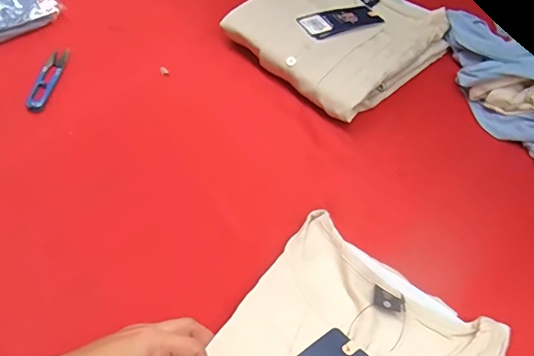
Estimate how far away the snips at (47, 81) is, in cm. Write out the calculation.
Endpoints: (63, 50), (30, 112)
Real size ≈ 8.4 cm
Size in the image = √((63 − 30)² + (112 − 50)²) = 70 px
Focal length ≈ 460 px
Depth = focal length × real size / size in the image = 460 × 8.4 / 70 = 55.2 cm
